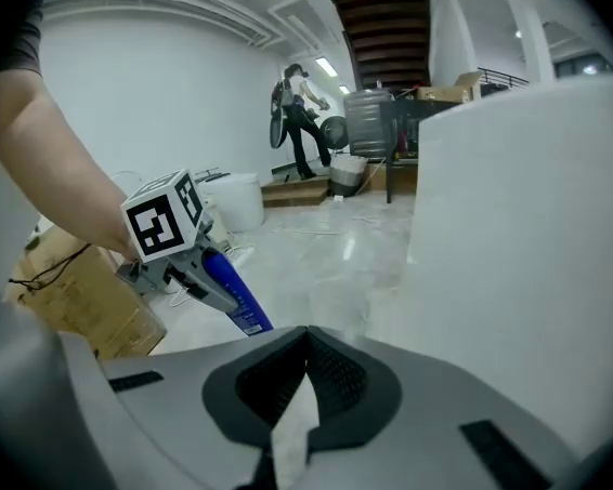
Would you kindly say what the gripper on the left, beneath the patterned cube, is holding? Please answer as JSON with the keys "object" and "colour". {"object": "long slim item", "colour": "blue"}
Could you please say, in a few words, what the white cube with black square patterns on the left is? A fiducial marker cube
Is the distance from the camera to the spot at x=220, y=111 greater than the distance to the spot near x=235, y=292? Yes
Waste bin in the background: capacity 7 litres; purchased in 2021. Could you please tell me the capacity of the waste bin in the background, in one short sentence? The waste bin's capacity is 7 litres.
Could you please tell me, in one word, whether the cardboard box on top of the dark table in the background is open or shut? Open
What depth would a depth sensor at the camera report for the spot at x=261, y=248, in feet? 3.7 ft or so.
